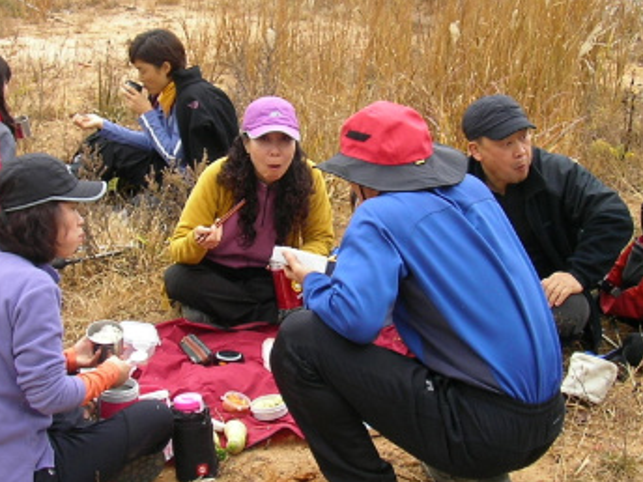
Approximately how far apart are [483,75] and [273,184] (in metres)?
1.75

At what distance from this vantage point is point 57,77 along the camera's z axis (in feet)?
21.9

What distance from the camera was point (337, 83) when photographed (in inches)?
216

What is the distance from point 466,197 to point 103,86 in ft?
14.4

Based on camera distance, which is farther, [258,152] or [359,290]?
[258,152]

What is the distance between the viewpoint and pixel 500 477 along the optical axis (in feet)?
8.86

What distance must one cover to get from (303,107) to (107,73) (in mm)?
1611

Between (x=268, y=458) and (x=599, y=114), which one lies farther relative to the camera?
(x=599, y=114)

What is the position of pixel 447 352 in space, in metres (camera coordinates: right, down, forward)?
(0.32, 0.28, 2.37)

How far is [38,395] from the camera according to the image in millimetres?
2425

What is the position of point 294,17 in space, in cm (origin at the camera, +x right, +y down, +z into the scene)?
(-18, -145, 606)

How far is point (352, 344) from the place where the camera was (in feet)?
7.79

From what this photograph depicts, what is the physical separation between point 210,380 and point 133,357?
48 cm

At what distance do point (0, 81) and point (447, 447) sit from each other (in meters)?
2.75

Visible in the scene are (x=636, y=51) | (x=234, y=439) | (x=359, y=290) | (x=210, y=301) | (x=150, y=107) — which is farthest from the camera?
(x=636, y=51)

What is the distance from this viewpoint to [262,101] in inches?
138

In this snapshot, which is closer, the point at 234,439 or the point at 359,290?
the point at 359,290

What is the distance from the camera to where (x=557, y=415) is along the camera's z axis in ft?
8.05

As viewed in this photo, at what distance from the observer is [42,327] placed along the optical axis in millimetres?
2405

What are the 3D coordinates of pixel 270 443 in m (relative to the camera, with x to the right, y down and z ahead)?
(-0.17, 0.68, 3.13)

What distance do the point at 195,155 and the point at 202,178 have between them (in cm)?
82

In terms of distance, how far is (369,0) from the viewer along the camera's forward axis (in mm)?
5672

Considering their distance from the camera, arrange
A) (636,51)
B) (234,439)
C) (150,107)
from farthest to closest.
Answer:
(636,51)
(150,107)
(234,439)
